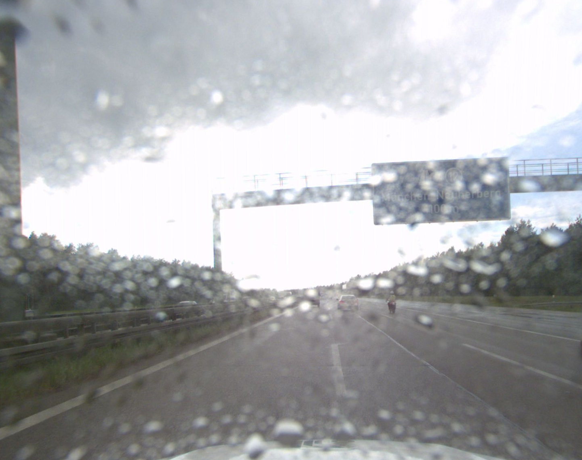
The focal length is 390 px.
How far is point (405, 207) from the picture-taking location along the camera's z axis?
73.5ft

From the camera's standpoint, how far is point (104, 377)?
7.54 metres

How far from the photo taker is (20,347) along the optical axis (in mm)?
7694

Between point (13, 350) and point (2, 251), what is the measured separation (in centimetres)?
235

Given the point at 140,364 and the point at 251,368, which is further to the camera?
the point at 140,364

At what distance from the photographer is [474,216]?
2191cm

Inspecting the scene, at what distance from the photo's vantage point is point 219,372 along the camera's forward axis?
7728 millimetres

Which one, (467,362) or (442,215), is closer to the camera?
(467,362)

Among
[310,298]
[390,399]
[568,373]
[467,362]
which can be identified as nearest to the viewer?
[390,399]

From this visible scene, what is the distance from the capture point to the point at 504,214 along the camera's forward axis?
21.7m

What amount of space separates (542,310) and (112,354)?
3375 centimetres

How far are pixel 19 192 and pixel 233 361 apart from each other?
5.73 meters

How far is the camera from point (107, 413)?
5263mm

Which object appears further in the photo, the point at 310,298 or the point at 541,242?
the point at 310,298

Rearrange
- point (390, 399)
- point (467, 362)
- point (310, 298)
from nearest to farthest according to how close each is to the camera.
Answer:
point (390, 399), point (467, 362), point (310, 298)

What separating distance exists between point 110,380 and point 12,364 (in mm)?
1569

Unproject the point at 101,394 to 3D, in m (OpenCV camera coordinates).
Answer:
(-3.05, 2.63, 6.25)

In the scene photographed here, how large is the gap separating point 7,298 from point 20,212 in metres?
1.87

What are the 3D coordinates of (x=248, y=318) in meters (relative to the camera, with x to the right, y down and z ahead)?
(-2.48, 5.19, 22.93)

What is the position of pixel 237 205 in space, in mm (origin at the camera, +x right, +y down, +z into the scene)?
(-3069, -1268, 23724)

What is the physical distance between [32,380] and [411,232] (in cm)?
1994

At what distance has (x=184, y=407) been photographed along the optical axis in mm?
5419

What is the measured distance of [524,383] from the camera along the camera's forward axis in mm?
6076
